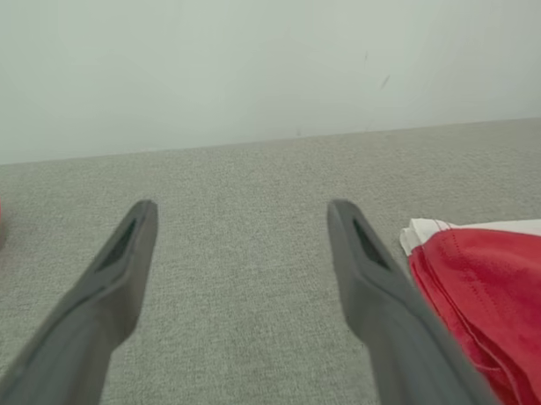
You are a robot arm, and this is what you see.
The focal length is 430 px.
The estimated depth of the point at x=152, y=11 from the camera is 466 millimetres.
For the point at x=214, y=141 versus the point at x=473, y=386, the deeper object is the point at x=214, y=141.
The distance from the camera to the point at x=127, y=294 comes out to 80 millimetres.
The photo places the point at x=417, y=142 at a depth of 405 millimetres.
